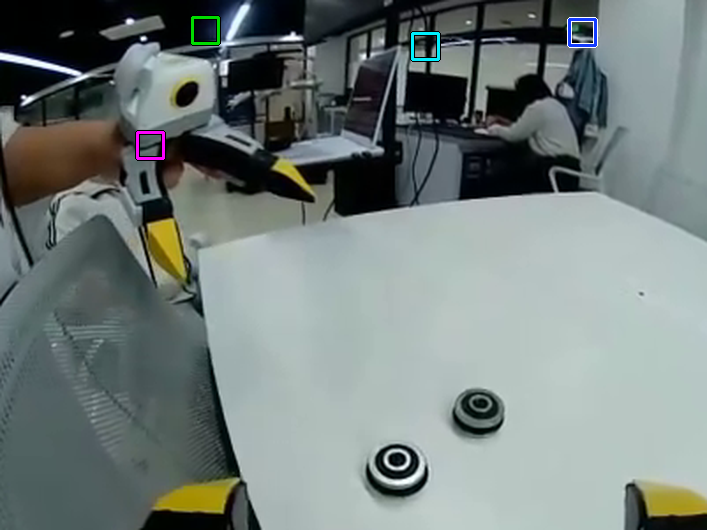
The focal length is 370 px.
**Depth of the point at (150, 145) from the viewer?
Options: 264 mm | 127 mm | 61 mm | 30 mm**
264 mm

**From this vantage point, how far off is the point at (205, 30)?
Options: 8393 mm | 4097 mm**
4097 mm

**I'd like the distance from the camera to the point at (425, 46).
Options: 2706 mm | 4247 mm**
4247 mm

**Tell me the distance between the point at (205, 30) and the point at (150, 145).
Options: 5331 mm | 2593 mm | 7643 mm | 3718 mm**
5331 mm

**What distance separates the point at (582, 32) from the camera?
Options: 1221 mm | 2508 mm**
2508 mm

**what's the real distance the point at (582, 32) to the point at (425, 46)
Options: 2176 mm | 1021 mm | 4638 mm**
2176 mm

